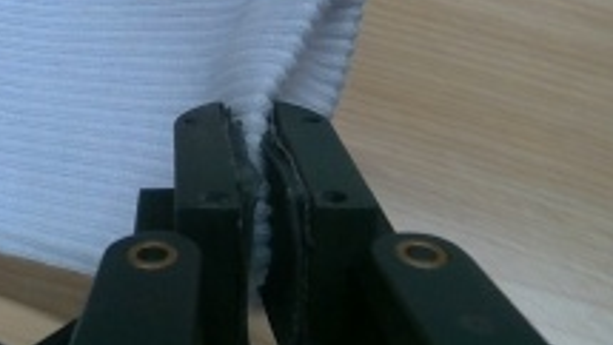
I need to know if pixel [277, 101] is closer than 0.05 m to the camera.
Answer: No
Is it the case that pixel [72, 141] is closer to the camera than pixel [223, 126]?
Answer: No
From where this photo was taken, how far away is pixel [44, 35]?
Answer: 0.143 m
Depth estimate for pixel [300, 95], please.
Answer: 0.110 m
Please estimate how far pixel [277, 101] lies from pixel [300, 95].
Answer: 0.012 m
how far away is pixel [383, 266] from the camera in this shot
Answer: 0.073 m
